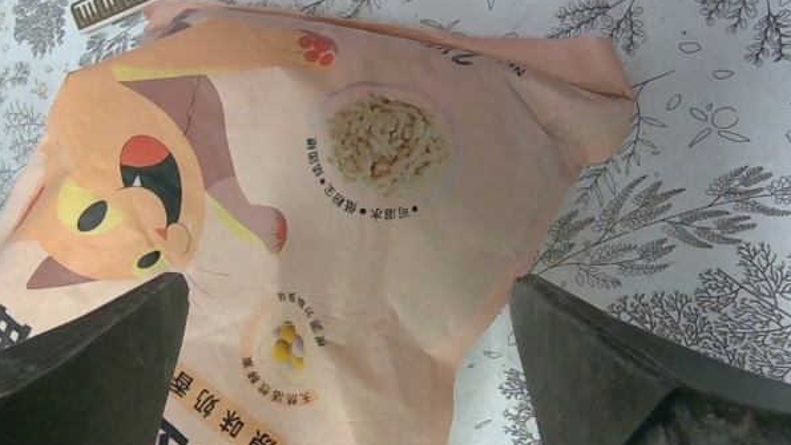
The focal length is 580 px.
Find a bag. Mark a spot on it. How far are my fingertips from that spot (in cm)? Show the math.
Where the fingertips would meet: pixel (348, 286), depth ≈ 14.9 cm
Bag: pixel (315, 275), depth ≈ 18.2 cm
Ahead = object depth − fingertip depth = 18.2 − 14.9 = 3.3 cm
Right of the fingertips ≈ -1.0 cm
Down from the fingertips ≈ 0.1 cm
Total distance = √(ahead² + right² + down²) = √(3.3² + (-1.0)² + 0.1²) = 3.4 cm
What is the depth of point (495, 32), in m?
0.246
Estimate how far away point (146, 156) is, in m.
0.198
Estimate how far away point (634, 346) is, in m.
0.093
